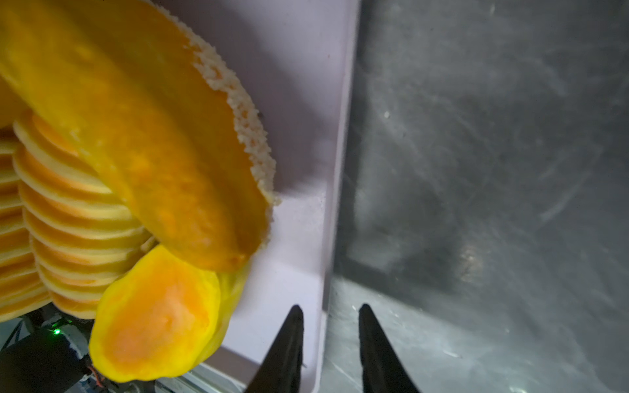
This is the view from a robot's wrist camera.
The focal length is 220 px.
The spot at pixel (334, 138) lies at roughly 93 millimetres from the camera.
Judging by eye, the spot at pixel (111, 308) is 103 millimetres from the camera.
In this image, the depth of the spot at pixel (451, 250) is roughly 90 millimetres.
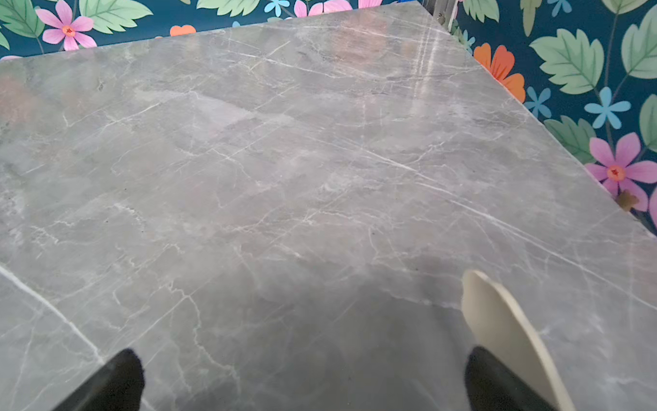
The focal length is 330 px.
The spot at pixel (96, 168) lies at roughly 235 millimetres from the camera.
Judging by eye, the spot at pixel (183, 136) is 258 millimetres from the camera.
In this image, the depth of the spot at pixel (286, 0) is roughly 383 millimetres.
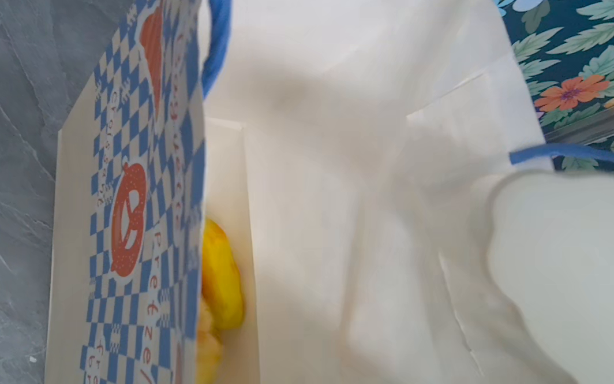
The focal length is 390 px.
The spot at pixel (182, 111) lies at roughly 93 millimetres from the camera.
Judging by eye, the spot at pixel (49, 142) is 309 millimetres from the camera.
In this image, the depth of the spot at pixel (170, 115) is roughly 98 millimetres.
